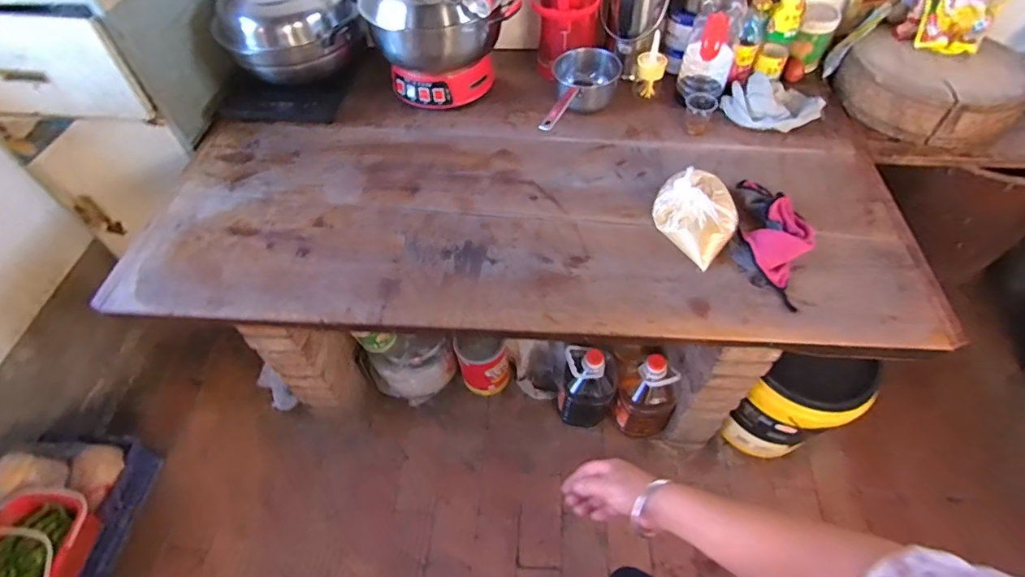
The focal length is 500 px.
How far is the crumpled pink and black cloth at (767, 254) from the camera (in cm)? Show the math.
Opposite edges: (787, 195), (787, 308)
True span ~ 21.9 cm
Apparent span = 308 - 195 = 113 px
Depth = focal length * true span / apparent span = 500 * 21.9 / 113 = 96.9 cm
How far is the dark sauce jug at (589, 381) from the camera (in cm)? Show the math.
Opposite edges: (586, 347), (586, 427)
True span ~ 23.0 cm
Apparent span = 427 - 347 = 80 px
Depth = focal length * true span / apparent span = 500 * 23.0 / 80 = 143.8 cm
